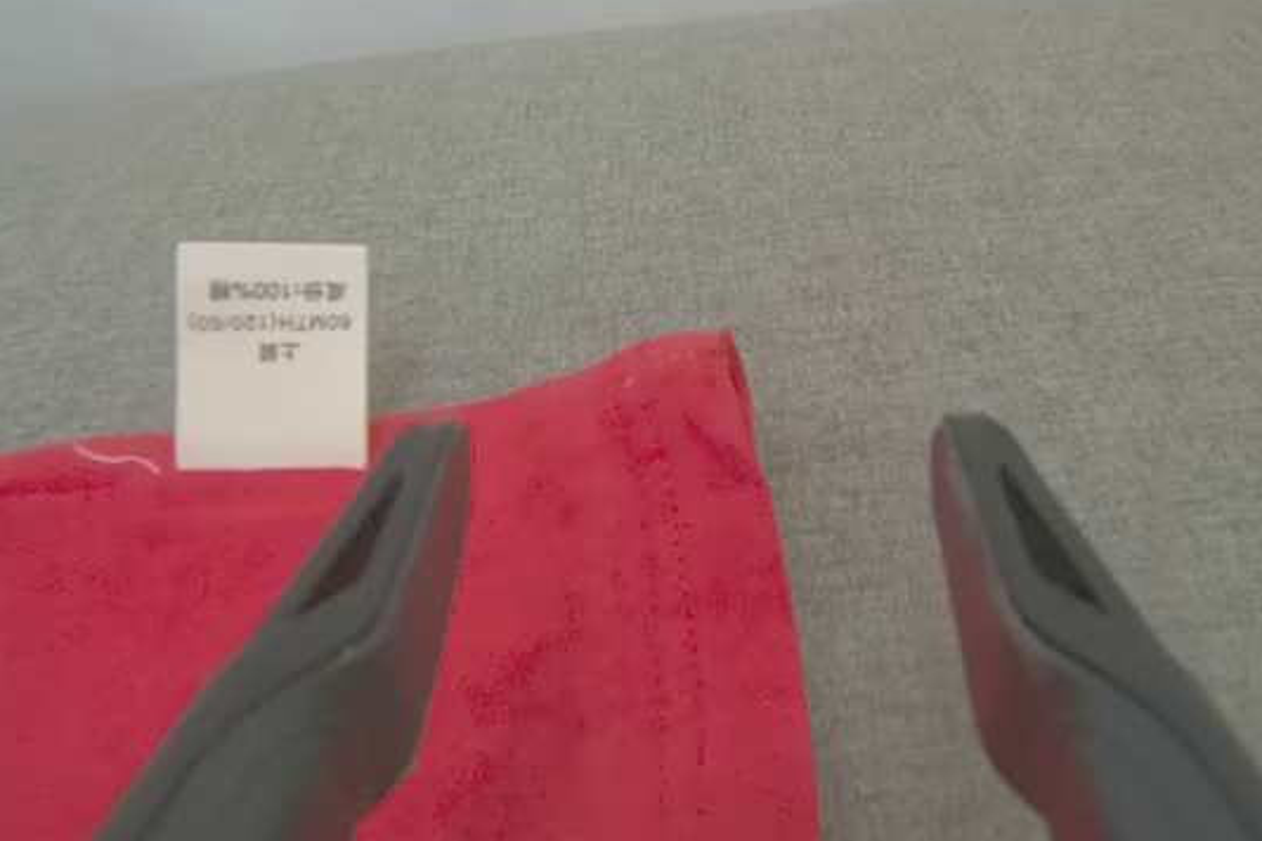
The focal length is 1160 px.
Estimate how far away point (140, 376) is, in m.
0.193
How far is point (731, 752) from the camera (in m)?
0.132
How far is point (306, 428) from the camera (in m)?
0.164
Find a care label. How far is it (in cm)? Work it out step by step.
Pixel: (268, 291)
Edge pixels: (271, 244), (271, 468)
Size in the image = 468 − 244 = 224 px
Physical size ≈ 3.2 cm
Depth = focal length × physical size ÷ size in the image = 1160 × 3.2 ÷ 224 = 16.6 cm
